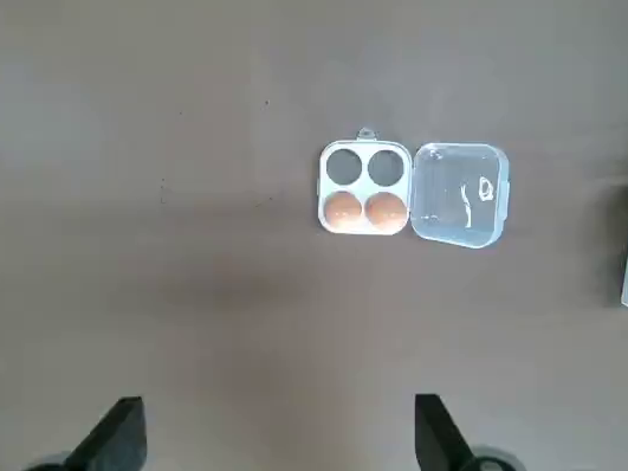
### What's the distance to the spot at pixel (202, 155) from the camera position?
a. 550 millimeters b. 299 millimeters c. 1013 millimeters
a. 550 millimeters

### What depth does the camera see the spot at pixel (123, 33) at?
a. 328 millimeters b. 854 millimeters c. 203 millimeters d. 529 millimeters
d. 529 millimeters

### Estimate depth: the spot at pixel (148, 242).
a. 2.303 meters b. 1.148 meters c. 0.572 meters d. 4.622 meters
c. 0.572 meters

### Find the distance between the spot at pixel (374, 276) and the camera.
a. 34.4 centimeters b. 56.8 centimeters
b. 56.8 centimeters

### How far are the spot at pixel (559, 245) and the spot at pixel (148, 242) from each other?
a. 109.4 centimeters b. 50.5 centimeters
b. 50.5 centimeters

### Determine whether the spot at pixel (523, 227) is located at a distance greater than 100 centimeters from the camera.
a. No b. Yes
a. No

